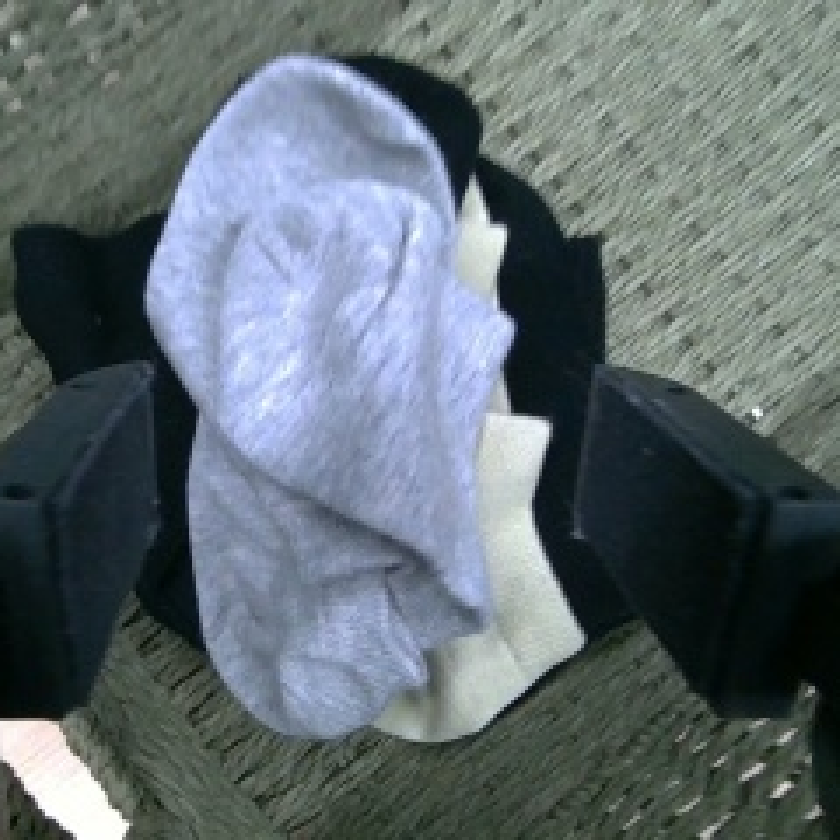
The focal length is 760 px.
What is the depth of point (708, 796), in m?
0.179
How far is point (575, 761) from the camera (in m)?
0.216
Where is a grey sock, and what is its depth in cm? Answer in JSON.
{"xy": [334, 400], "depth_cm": 15.7}
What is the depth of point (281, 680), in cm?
16.7
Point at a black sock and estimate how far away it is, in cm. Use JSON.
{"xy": [561, 295], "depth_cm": 21.0}
